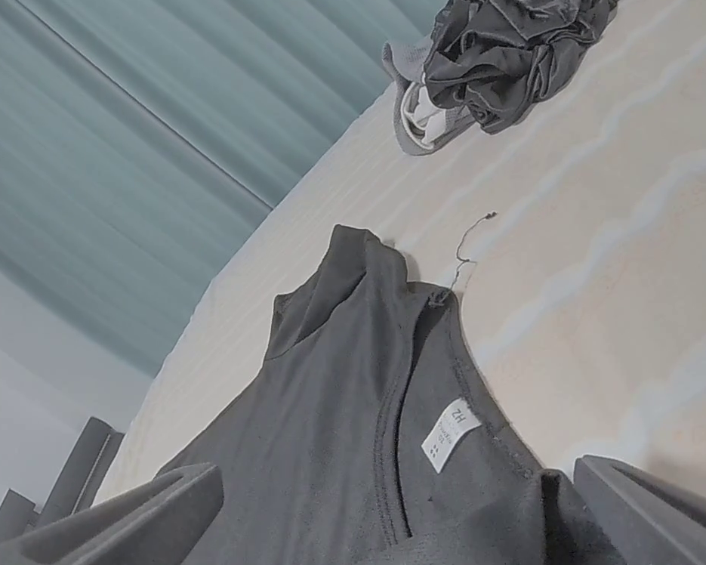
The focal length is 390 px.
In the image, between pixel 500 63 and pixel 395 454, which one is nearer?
pixel 395 454

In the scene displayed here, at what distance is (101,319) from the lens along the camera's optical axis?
2.219 meters

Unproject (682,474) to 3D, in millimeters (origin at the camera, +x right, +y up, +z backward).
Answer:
(94, -57, -84)

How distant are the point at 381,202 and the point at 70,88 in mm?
1865

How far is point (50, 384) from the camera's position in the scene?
2.039m

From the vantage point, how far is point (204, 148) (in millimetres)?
1635

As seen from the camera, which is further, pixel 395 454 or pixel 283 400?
pixel 283 400

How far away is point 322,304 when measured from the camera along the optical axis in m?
0.353

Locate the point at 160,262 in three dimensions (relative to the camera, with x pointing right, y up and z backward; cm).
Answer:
(-102.7, 10.2, -198.6)

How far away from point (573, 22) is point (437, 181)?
0.195m

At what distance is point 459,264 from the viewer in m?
0.245

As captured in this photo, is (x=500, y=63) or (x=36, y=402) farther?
(x=36, y=402)

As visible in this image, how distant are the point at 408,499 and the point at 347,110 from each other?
1571mm

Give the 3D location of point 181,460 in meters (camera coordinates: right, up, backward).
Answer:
(-0.218, -0.223, -0.452)

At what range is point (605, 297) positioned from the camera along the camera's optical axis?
143mm

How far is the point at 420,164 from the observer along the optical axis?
42.8cm

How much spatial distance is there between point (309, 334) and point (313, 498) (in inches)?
6.61

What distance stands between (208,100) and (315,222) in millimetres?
1190

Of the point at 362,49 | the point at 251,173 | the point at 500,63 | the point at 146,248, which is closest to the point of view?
the point at 500,63

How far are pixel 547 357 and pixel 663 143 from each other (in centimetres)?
12.6

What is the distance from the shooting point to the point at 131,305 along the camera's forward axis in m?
2.163

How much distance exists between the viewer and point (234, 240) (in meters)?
1.880

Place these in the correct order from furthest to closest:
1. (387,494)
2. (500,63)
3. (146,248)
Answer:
(146,248), (500,63), (387,494)
